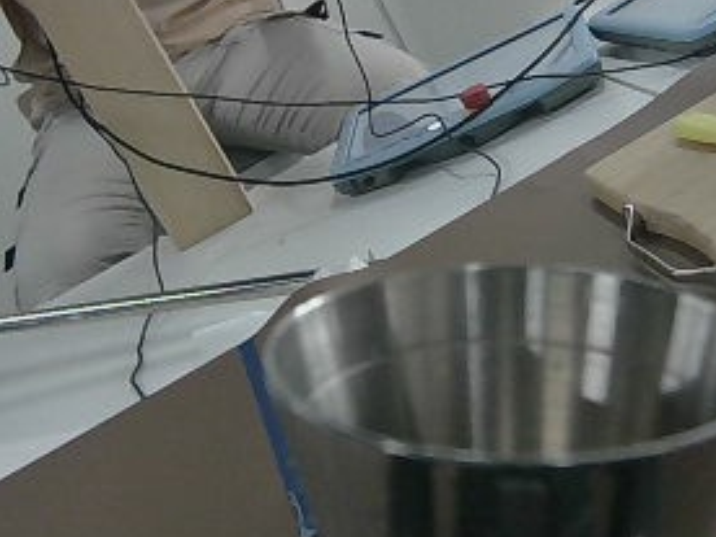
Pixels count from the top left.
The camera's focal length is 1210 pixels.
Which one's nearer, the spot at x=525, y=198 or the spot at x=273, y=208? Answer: I'd say the spot at x=525, y=198.
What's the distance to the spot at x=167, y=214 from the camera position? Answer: 132.0 cm.
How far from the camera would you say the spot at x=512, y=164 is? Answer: It's about 109.0 cm away.
